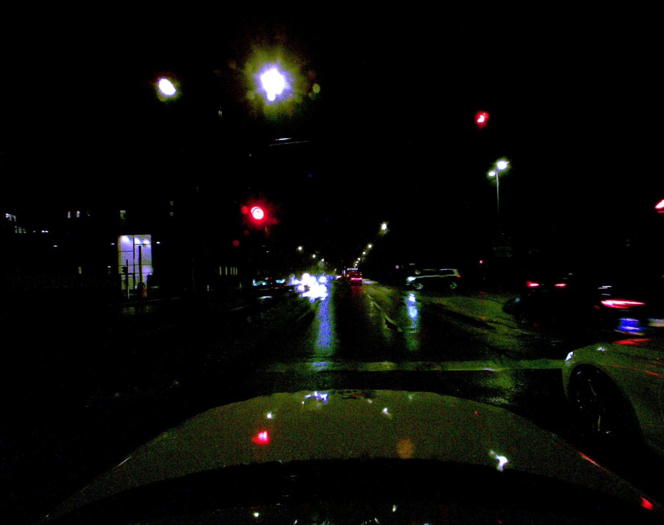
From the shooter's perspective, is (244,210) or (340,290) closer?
(244,210)

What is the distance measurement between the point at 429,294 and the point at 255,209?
1559 cm

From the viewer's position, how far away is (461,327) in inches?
330

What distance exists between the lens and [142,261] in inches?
1168

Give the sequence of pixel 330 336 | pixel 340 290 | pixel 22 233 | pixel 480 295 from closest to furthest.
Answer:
pixel 22 233 → pixel 330 336 → pixel 480 295 → pixel 340 290

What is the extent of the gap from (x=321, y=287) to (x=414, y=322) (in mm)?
32981

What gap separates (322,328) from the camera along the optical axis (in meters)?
8.96

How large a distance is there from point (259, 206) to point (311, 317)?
15.1 feet

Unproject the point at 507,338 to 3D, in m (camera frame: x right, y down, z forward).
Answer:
(4.19, 1.77, 6.90)

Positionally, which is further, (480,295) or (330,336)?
(480,295)

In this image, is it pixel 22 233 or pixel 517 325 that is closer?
pixel 22 233

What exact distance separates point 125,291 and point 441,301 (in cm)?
2724

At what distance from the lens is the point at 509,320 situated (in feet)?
30.9

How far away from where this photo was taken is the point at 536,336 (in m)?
6.97

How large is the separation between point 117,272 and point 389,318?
92.1ft

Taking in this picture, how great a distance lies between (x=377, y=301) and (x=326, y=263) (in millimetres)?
25794

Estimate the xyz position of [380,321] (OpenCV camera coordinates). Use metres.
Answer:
(1.66, 1.96, 10.03)

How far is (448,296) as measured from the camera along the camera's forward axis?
1894cm

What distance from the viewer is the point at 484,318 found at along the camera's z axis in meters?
9.90

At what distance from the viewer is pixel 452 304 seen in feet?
47.6

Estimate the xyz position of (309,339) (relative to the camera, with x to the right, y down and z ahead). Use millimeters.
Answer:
(-548, 1929, 7651)

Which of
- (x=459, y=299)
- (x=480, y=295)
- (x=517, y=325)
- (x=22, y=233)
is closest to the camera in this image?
(x=22, y=233)

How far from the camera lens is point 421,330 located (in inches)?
319
